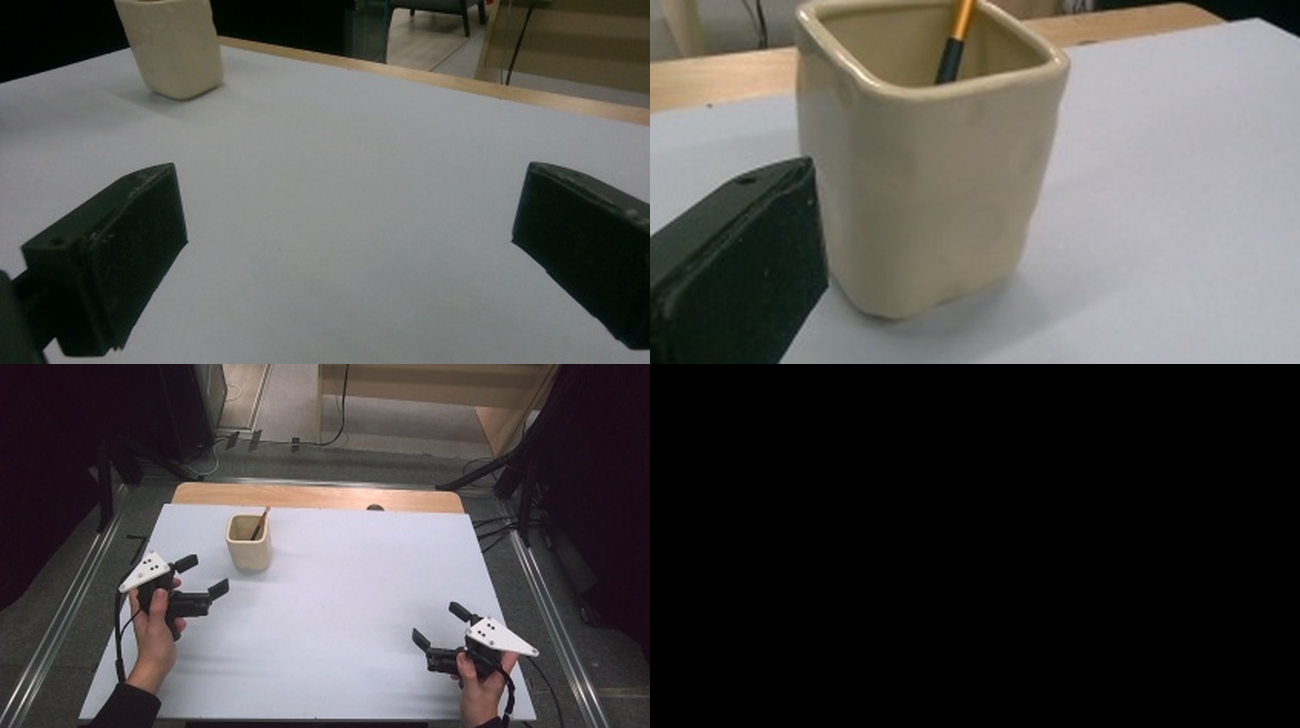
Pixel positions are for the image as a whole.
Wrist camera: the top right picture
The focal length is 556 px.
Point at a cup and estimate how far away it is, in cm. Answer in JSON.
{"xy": [926, 158], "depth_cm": 17.5}
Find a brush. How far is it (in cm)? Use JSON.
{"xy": [967, 6], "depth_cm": 23.4}
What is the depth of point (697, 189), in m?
0.269
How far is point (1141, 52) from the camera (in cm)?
51.5
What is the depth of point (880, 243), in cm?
19.4
